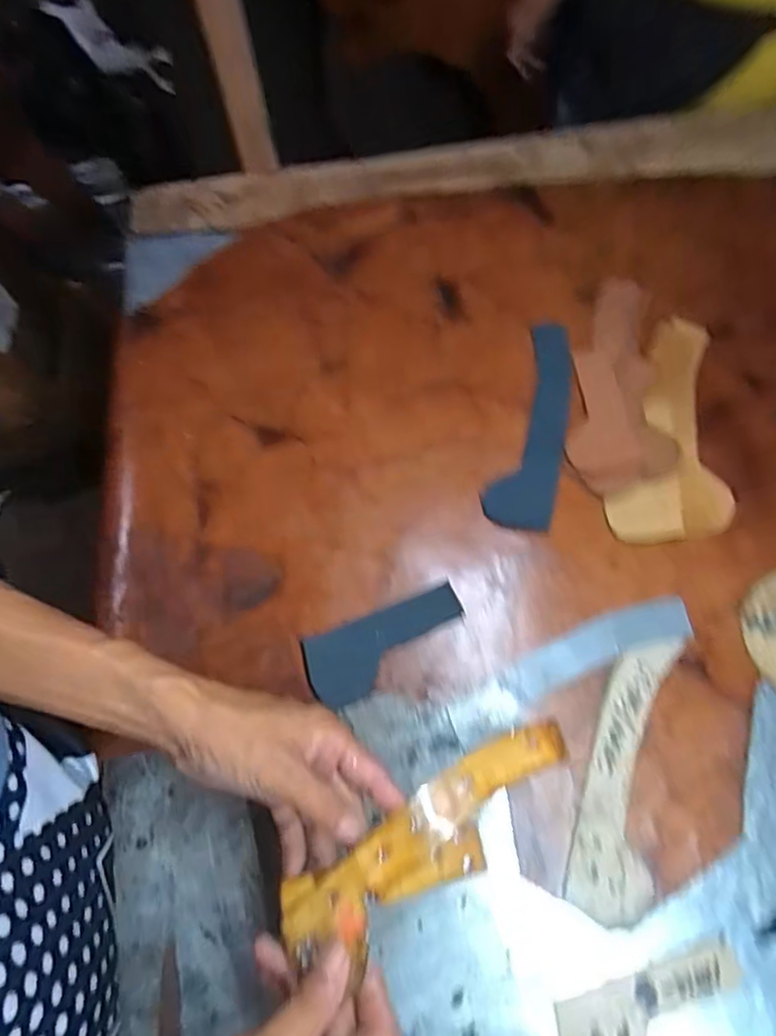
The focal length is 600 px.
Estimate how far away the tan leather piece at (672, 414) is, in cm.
51.5
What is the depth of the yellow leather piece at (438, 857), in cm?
34.3
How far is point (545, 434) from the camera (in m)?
0.511
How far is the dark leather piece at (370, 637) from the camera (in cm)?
46.6
